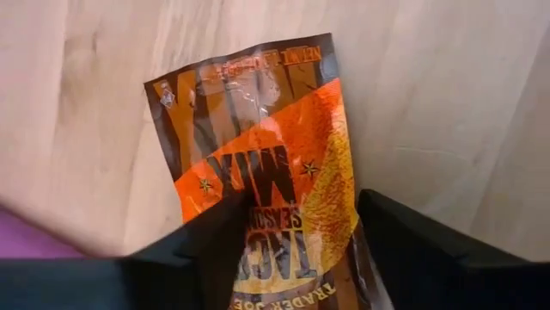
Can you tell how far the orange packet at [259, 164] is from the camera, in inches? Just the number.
3.7
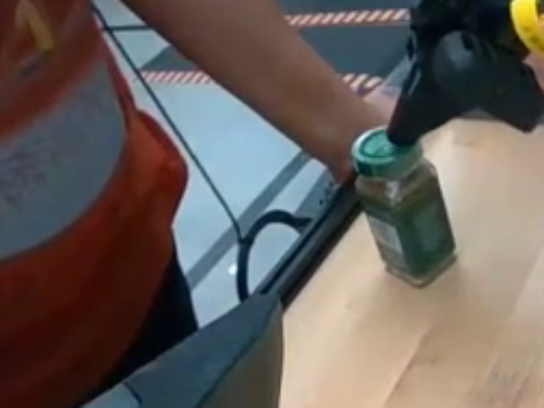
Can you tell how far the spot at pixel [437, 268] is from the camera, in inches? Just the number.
19.4
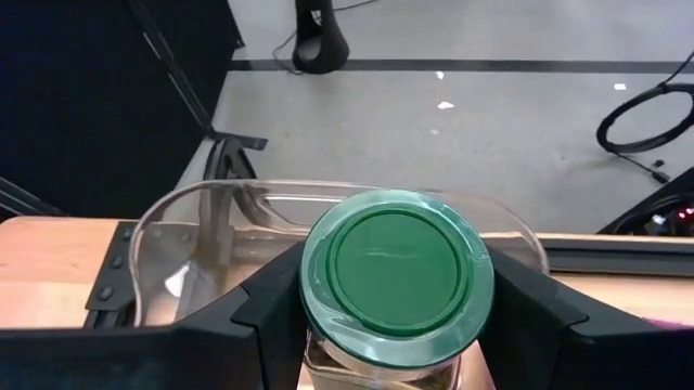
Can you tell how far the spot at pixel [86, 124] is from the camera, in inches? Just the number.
34.0
